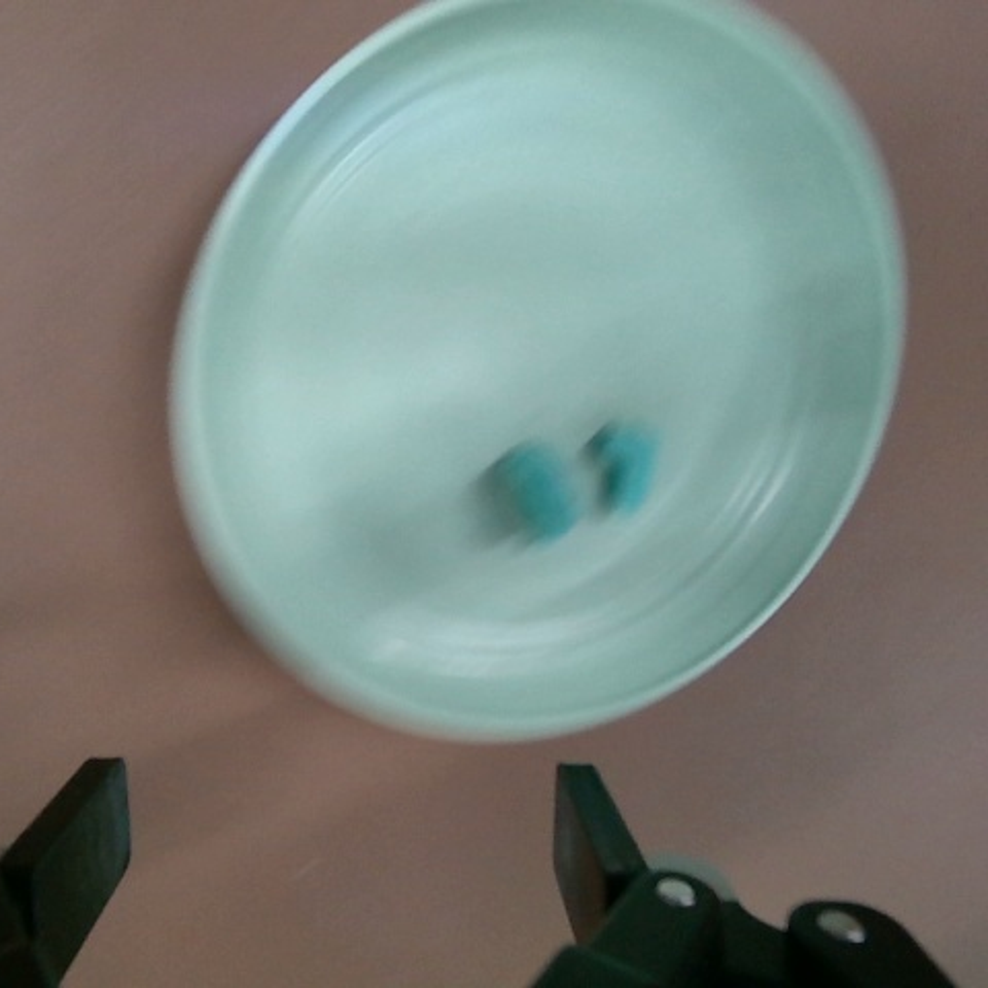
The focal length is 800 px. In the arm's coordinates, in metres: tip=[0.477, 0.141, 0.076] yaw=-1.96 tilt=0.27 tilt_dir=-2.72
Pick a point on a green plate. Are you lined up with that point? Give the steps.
Green plate: at (544, 221)
Where the gripper would land: (317, 659)
Offset right in the image ≈ 0.067 m
Offset up in the image ≈ 0.113 m
Image right, in the arm's axes = (cos(yaw), sin(yaw)) = (cos(-1.96), sin(-1.96)) = (-0.379, -0.925)
Image up, in the arm's axes = (-sin(yaw), cos(yaw)) = (0.925, -0.379)
Move = offset right * image right + offset up * image up = 0.067 * (-0.379, -0.925) + 0.113 * (0.925, -0.379) = (0.079, -0.105) m
Goal = tip + move = (0.477, 0.141) + (0.079, -0.105) = (0.556, 0.036) m
Length of the move = sqrt(0.079^2 + (-0.105)^2) = 0.131 m
Lined up (within 0.02 m)? 0.131 >= 0.02, so no
